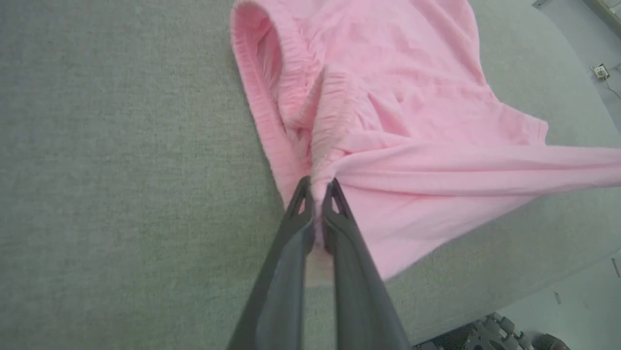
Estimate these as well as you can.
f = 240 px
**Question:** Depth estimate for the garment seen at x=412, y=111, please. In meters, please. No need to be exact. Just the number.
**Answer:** 0.20

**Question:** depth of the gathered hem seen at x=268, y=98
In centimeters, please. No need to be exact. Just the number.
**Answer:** 16

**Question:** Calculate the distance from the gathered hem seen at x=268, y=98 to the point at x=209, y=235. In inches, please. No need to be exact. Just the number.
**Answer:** 4

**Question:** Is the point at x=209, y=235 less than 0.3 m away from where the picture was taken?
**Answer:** Yes

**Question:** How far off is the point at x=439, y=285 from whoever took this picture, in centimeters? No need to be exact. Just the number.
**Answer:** 18

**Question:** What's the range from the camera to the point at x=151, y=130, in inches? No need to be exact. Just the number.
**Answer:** 5

